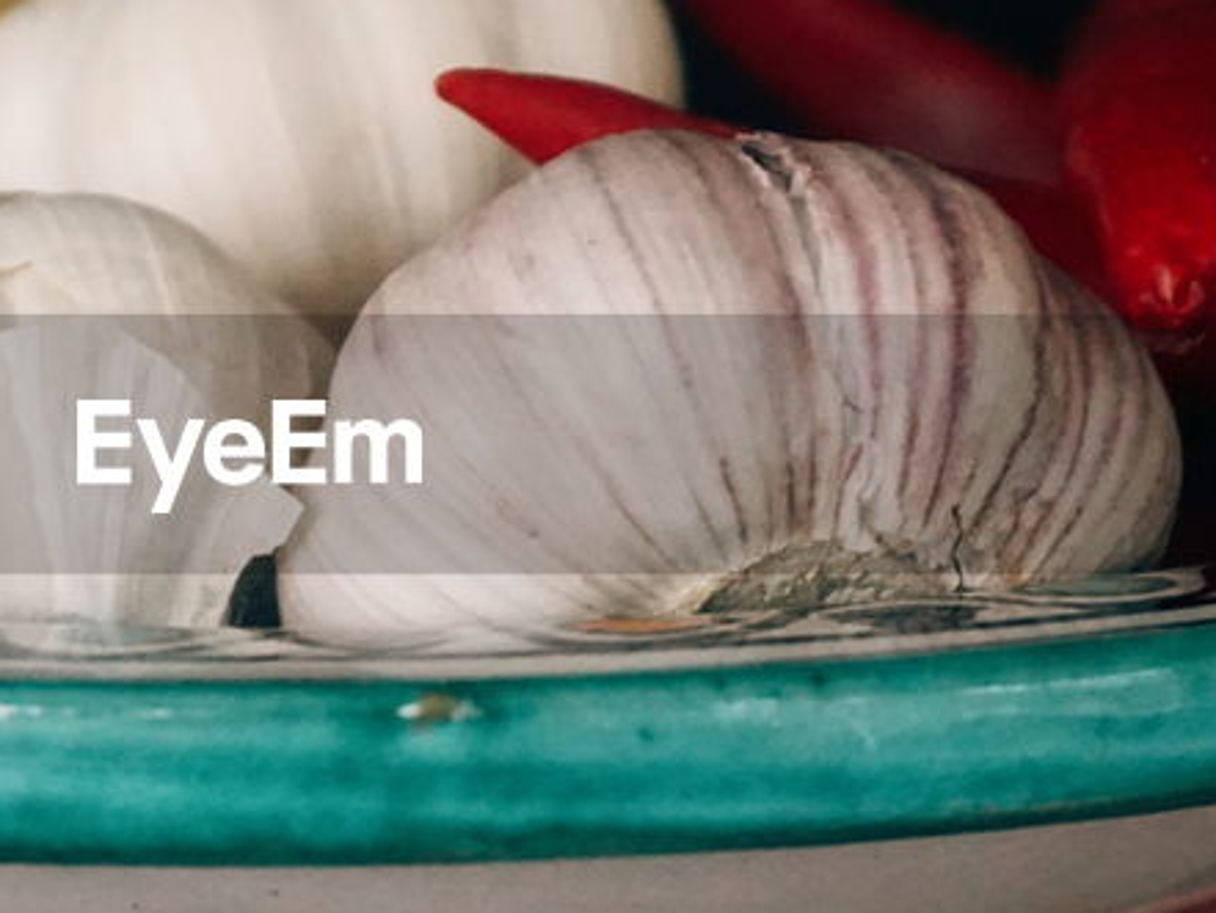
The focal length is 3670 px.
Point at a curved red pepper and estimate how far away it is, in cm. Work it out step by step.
Position in the image: (608, 111)
Edge pixels: (437, 84), (1096, 233)
Span in the image = √((1096 − 437)² + (233 − 84)²) = 676 px
Real span ≈ 5.2 cm
Depth = focal length × real span / span in the image = 3670 × 5.2 / 676 = 28.2 cm
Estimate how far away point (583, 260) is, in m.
0.251
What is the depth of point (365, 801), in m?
0.213
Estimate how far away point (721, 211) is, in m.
0.254
